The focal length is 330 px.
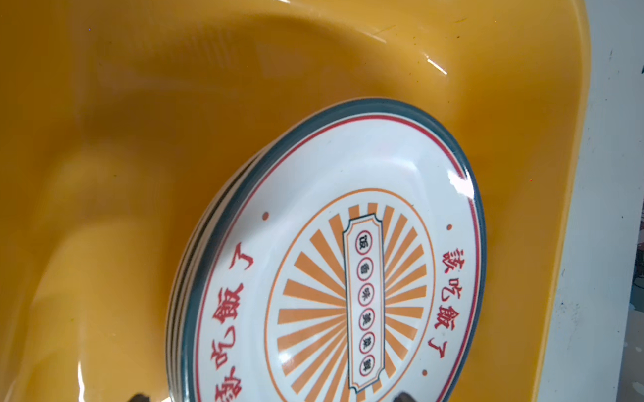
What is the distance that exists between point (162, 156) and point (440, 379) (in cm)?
19.3

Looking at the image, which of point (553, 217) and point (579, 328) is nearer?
point (553, 217)

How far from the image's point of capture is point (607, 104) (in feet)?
1.290

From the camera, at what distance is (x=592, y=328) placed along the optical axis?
0.451 m

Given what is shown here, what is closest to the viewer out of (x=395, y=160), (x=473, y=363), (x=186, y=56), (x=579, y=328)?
(x=186, y=56)

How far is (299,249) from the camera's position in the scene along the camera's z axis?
0.141m

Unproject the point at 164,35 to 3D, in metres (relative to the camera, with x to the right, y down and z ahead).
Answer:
(-0.064, -0.063, 0.129)

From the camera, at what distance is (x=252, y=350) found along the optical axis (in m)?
0.129

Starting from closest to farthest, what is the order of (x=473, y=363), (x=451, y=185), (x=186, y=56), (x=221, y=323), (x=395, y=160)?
(x=221, y=323), (x=186, y=56), (x=395, y=160), (x=451, y=185), (x=473, y=363)

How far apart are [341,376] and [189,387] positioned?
8.0 cm

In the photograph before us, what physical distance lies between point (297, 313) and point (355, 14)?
0.141 metres

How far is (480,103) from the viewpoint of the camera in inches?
8.51

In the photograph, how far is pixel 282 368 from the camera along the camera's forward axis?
140mm

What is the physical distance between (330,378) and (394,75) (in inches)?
6.25

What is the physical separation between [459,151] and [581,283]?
33.2 cm

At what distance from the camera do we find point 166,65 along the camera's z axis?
5.20 inches

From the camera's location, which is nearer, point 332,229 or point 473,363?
point 332,229

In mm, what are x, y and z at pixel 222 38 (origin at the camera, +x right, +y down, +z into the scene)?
(-45, -67, 145)

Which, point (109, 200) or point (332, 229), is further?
point (332, 229)

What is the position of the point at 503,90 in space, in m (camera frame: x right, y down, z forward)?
(0.097, -0.056, 0.207)

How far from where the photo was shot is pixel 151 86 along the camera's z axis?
13.0cm

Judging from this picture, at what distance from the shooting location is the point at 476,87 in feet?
0.707

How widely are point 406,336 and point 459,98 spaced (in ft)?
0.448
